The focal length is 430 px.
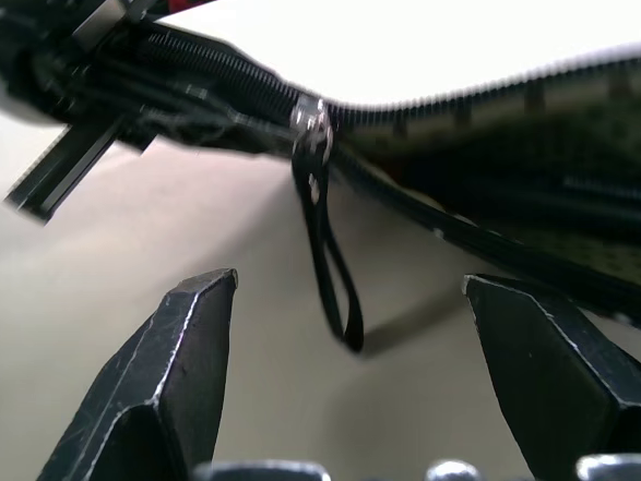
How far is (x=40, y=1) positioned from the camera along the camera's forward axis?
0.395 ft

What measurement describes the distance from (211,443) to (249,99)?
0.305 feet

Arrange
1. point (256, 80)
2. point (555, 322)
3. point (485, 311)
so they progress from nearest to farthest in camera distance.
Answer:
point (555, 322) < point (485, 311) < point (256, 80)

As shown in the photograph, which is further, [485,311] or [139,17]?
[139,17]

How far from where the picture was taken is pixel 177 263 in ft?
0.624

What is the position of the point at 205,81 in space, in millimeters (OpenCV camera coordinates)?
(-35, -49, 131)

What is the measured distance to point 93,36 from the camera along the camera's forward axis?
0.429ft

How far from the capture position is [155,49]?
0.133 m

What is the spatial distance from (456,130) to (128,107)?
0.335ft

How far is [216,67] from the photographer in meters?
0.128

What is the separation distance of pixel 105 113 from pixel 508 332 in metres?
0.140

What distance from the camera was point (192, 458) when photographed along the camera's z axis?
0.066 metres

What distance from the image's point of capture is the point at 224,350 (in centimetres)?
8.9

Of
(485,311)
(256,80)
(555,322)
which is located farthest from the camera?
(256,80)

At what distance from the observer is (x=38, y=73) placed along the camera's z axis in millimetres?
133

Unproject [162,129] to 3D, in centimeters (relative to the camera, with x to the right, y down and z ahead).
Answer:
(-5.3, -3.7, 14.3)

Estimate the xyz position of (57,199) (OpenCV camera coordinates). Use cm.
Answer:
(-9.0, -1.4, 14.5)

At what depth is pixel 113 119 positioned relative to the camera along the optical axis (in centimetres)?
14.6

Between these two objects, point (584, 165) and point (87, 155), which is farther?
point (87, 155)

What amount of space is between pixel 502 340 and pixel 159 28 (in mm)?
133

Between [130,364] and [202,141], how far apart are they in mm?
98

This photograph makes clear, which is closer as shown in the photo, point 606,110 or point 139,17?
point 606,110

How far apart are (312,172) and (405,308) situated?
6.0cm
